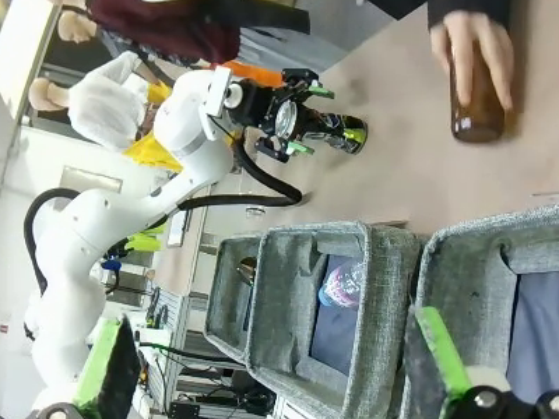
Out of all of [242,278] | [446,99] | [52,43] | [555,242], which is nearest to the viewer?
[555,242]

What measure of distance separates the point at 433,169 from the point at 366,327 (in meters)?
0.210

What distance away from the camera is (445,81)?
0.594 metres

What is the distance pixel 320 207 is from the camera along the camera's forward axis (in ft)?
2.814

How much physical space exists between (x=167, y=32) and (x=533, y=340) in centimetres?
195.3

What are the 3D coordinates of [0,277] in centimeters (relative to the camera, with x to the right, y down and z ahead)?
(-275.1, 69.6, 449.2)

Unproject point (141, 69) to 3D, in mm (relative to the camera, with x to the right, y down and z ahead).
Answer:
(-775, -792, 2727)

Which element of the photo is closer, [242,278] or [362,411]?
[362,411]

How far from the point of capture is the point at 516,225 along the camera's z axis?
35.3 centimetres

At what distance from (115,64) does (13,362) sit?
131.02 inches

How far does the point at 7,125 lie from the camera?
183.08 inches

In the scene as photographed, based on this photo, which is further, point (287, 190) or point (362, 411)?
point (287, 190)

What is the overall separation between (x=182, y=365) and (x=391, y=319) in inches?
82.09

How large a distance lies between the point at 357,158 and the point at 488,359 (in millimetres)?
420

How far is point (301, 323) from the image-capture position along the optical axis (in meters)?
0.761

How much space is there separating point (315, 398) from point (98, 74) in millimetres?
2291

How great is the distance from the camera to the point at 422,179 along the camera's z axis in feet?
1.973

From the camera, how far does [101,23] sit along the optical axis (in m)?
1.918

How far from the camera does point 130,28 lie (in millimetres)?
1958

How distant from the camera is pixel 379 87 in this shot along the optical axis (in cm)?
75.0

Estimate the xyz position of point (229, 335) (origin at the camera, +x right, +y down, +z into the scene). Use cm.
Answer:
(-10.1, 26.2, 102.9)

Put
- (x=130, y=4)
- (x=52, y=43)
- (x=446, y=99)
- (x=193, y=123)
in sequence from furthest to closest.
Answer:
(x=52, y=43) → (x=130, y=4) → (x=193, y=123) → (x=446, y=99)
